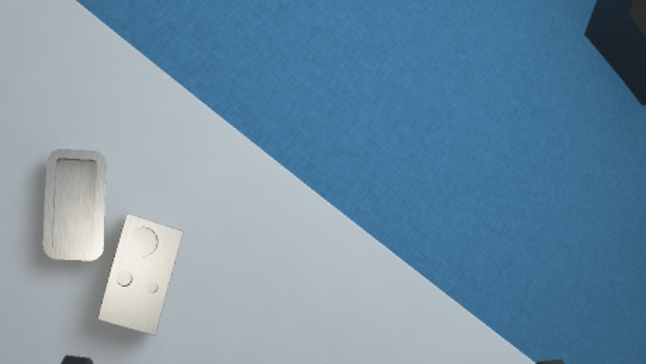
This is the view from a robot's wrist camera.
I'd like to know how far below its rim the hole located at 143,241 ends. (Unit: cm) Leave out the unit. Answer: 0.9
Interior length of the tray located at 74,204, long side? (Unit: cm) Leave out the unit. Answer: 7.4
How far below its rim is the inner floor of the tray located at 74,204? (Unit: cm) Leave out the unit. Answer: 0.8
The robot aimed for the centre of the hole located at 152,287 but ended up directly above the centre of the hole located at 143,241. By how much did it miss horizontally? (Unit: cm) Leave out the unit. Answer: 3.7
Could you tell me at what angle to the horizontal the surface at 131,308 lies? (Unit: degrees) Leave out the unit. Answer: 0
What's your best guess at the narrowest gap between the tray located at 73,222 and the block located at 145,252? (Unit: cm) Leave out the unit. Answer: 1.0
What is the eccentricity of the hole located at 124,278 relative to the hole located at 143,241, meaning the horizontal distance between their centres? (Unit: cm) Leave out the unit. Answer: 3.3
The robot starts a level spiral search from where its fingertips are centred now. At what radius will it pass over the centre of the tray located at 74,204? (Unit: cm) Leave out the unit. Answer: 10.2
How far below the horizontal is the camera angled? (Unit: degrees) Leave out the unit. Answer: 66
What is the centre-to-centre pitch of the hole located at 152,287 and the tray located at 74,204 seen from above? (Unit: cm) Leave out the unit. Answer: 9.1
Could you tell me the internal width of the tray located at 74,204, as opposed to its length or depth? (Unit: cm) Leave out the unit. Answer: 3.5
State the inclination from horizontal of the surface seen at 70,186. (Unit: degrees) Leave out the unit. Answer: 0
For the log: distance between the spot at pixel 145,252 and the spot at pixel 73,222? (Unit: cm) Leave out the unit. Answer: 6.4
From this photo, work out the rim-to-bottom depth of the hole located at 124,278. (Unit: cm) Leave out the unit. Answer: 1.8
